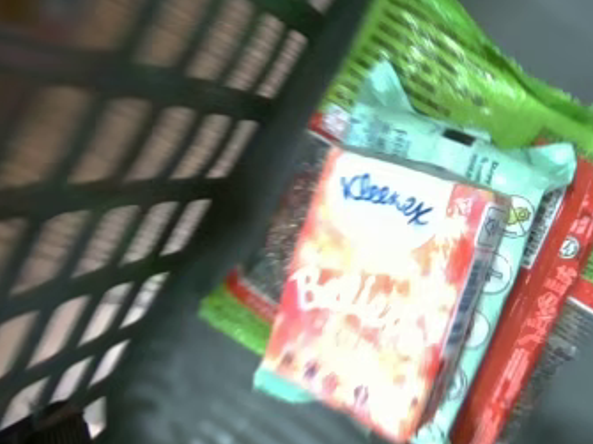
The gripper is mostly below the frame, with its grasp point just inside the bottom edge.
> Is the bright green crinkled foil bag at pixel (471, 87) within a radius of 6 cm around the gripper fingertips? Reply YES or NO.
NO
